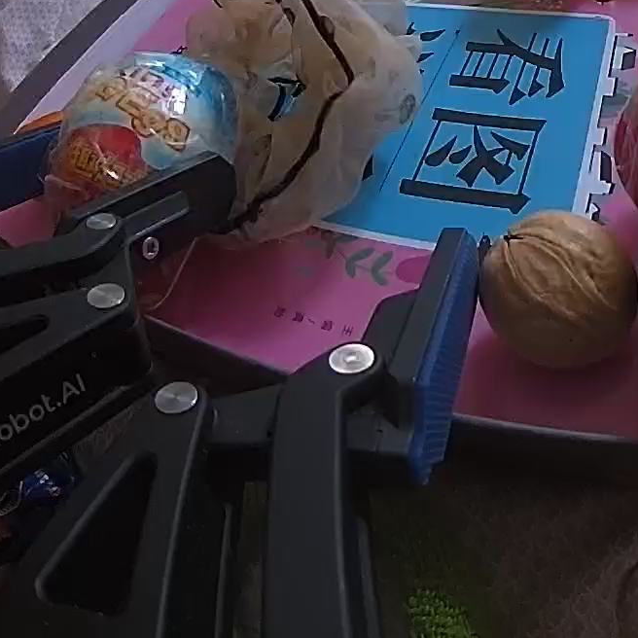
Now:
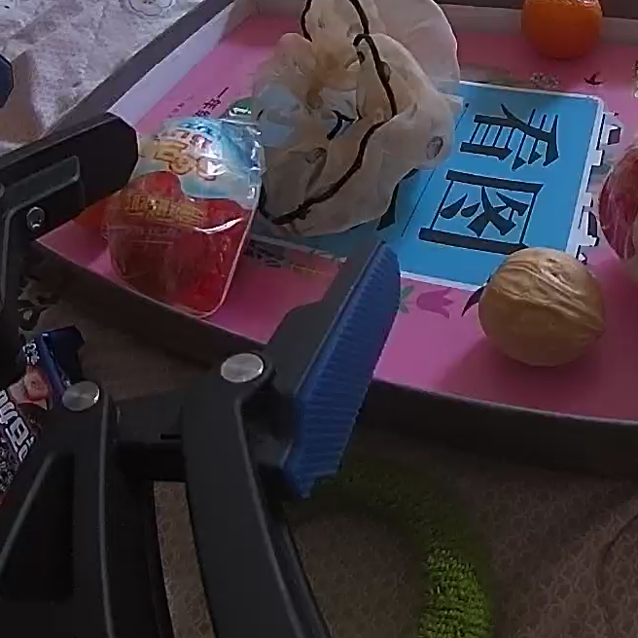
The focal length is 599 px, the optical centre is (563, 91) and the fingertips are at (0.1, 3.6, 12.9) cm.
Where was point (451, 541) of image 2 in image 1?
[437, 577]
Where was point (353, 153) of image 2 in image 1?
[307, 132]
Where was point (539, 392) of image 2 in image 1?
[554, 400]
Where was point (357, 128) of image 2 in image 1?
[306, 103]
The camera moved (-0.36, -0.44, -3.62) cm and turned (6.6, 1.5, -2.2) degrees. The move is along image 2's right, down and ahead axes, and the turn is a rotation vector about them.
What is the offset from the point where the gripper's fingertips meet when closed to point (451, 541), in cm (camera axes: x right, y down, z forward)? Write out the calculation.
Match in image 1: (437, 577)
Lens distortion: too large to triangulate
Estimated depth ≈ 10.7 cm
Right of the camera ≈ -2.6 cm
Down from the camera ≈ 10.3 cm
Offset = (right, down, depth) − fingertips = (-2.6, 10.3, 10.7) − (0.1, 3.6, 12.9) = (-2.7, 6.7, -2.2) cm
Between the fingers? no
